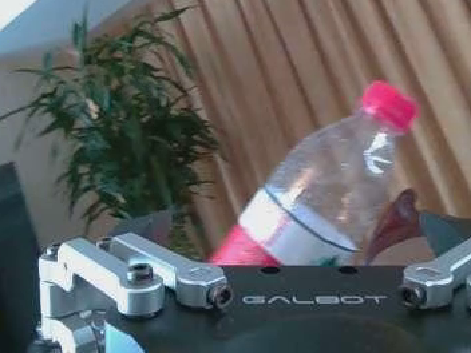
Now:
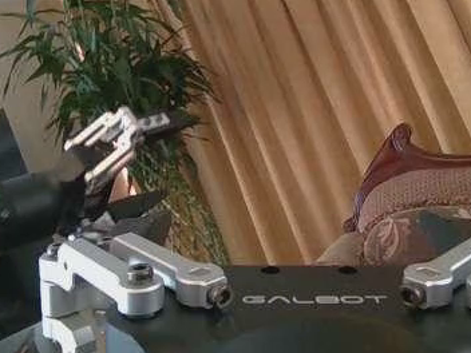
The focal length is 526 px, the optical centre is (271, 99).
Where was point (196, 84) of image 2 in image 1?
[204, 143]
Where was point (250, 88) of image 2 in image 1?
[257, 147]
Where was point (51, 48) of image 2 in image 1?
[64, 105]
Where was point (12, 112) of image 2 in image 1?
[22, 166]
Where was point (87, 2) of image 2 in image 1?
[101, 59]
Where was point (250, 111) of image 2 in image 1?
[257, 170]
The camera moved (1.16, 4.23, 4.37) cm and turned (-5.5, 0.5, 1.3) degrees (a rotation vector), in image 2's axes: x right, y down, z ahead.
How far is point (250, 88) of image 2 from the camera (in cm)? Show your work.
Match in image 1: (257, 147)
Lens distortion: small
With the camera's turn undone = (257, 147) rotated by (5.5, -0.5, -1.3) degrees = (253, 97)
Parallax in y = 97 - 88 = 9 px, too small to triangulate
Depth: about 267.3 cm
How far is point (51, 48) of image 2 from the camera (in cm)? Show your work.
Match in image 1: (64, 105)
Lens distortion: small
With the camera's turn undone = (64, 105) rotated by (5.5, -0.5, -1.3) degrees = (58, 59)
Parallax in y = 59 - 48 = 11 px
Pixels from centre = 59 - 99 = -40 px
Depth = (focal length * move down - pixels from centre * move ahead) / parallax = (526 * 4.23 - (-40) * 4.37) / 11 = (2224.98 - (-174.8)) / 11 = 2399.78 / 11 = 218.2 cm
